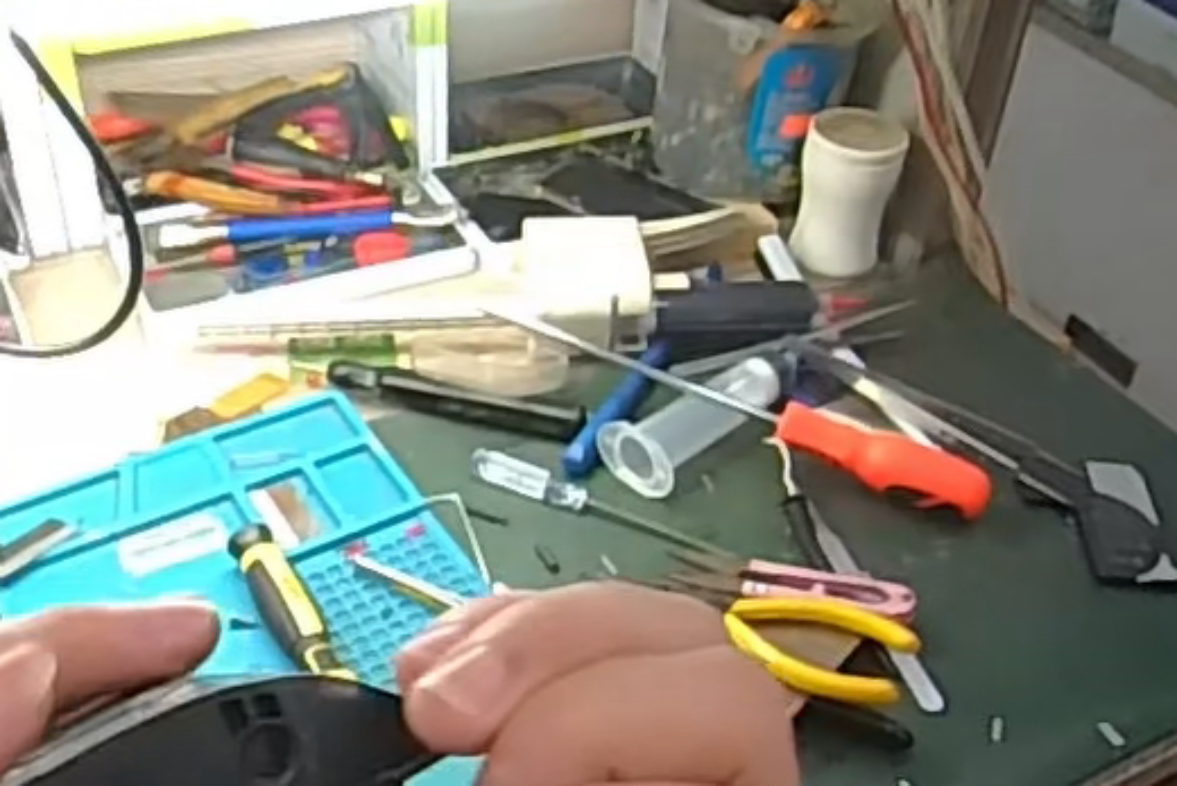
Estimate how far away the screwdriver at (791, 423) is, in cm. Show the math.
Opposite edges: (593, 442), (983, 468)
Actual size parallel to the image plane ≈ 18.5 cm
Size in pixels = √((983 − 593)² + (468 − 442)²) = 391 px
Focal length ≈ 1360 px
Depth = focal length × actual size ÷ size in pixels = 1360 × 18.5 ÷ 391 = 64.3 cm
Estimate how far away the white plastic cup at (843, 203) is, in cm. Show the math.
Opposite edges: (868, 108), (819, 277)
Actual size parallel to the image plane ≈ 10.0 cm
Size in pixels = √((868 − 819)² + (277 − 108)²) = 176 px
Depth = focal length × actual size ÷ size in pixels = 1360 × 10.0 ÷ 176 = 77.3 cm
